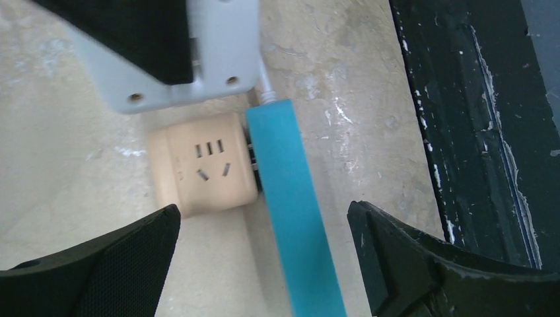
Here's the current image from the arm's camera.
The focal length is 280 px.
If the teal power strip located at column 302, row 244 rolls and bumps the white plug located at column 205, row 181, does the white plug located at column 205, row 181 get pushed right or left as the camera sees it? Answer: Left
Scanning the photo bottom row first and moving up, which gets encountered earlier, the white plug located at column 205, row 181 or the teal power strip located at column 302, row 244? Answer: The teal power strip
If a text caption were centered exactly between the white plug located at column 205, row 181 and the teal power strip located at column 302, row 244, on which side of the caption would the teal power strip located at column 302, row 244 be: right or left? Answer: Right
